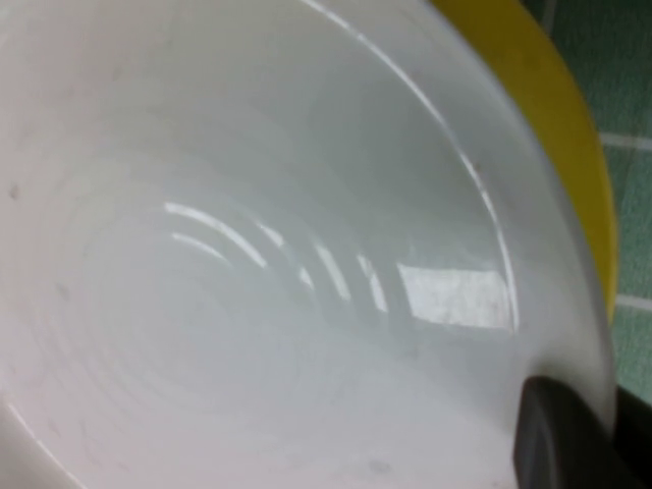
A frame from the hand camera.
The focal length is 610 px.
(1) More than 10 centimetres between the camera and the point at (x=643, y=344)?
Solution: yes
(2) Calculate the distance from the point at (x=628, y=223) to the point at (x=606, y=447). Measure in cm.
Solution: approx 12.4 centimetres
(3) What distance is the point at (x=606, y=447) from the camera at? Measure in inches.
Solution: The depth is 3.4 inches.
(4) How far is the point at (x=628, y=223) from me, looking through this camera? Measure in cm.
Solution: Maybe 19.1 centimetres.
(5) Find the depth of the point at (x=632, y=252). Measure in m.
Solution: Roughly 0.192 metres.
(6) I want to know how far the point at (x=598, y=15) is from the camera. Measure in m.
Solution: 0.185 metres or so.
